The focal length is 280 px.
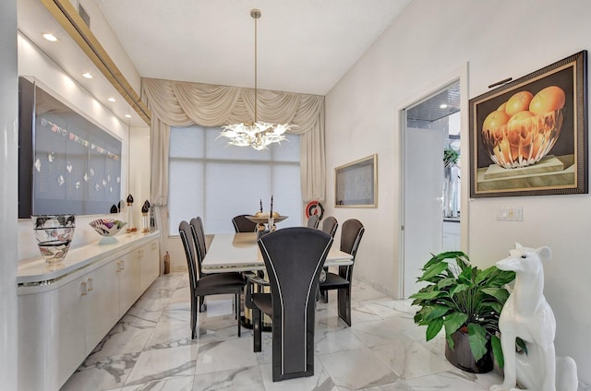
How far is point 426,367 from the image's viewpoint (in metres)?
1.92

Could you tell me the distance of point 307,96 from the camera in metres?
5.36

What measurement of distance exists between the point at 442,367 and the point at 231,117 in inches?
176

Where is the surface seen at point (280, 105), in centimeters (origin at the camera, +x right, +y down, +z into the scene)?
(-28, -164, 514)

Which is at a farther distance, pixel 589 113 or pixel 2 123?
pixel 589 113

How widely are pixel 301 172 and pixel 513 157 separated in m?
3.63

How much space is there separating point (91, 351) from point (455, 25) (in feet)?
12.9

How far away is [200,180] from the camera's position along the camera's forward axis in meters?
4.93

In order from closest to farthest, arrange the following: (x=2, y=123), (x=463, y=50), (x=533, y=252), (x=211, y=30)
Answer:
(x=2, y=123)
(x=533, y=252)
(x=463, y=50)
(x=211, y=30)

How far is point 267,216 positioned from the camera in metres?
2.74

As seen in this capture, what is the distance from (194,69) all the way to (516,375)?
196 inches

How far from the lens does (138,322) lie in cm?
265

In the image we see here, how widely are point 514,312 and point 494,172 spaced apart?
100 cm

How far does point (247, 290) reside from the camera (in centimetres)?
220

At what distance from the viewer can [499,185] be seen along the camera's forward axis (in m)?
2.06

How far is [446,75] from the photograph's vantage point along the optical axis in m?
2.58

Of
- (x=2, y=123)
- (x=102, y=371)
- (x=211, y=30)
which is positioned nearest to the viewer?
(x=2, y=123)

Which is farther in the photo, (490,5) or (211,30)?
(211,30)

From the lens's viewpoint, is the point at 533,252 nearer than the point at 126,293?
Yes

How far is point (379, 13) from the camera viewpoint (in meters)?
3.19

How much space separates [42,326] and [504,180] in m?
2.96

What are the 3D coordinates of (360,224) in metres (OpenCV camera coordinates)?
(0.60, 0.27, 2.59)

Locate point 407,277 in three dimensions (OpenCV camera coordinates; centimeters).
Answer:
(131, 95, 328)
